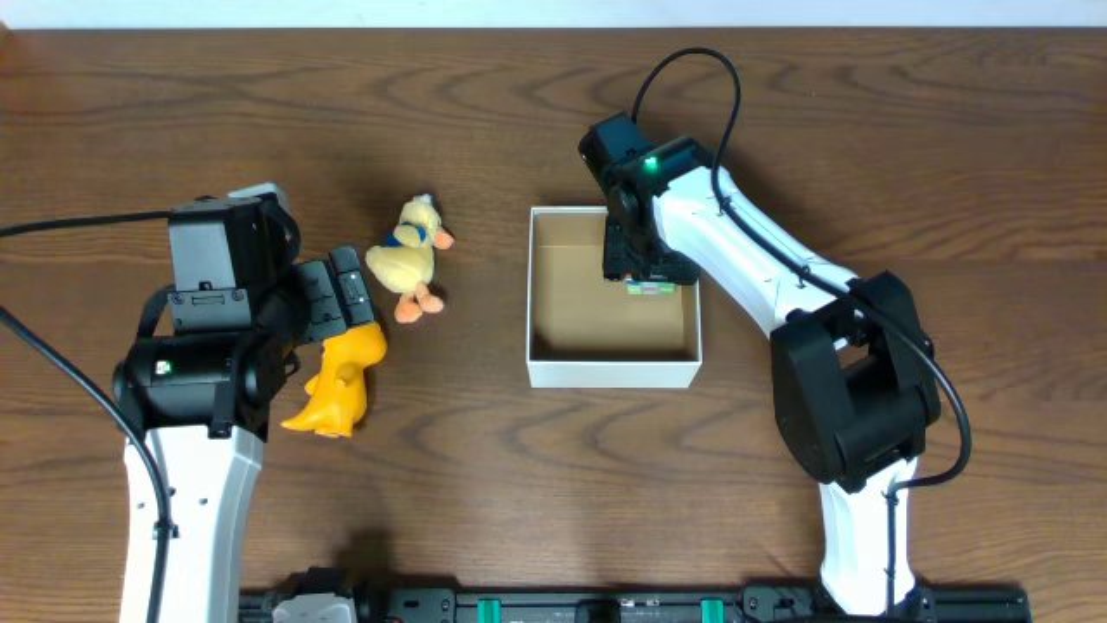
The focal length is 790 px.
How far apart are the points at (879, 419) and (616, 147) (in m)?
0.340
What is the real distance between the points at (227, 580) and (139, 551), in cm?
5.0
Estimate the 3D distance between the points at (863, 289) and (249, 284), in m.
0.402
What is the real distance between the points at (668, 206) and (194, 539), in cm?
40.2
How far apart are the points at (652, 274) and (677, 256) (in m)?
0.031
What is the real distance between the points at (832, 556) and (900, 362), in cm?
22.4
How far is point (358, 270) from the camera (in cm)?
65.6
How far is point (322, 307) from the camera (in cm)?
63.5
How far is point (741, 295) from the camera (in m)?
0.584
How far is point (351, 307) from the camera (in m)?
0.658
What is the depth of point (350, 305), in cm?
65.7
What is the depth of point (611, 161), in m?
0.730
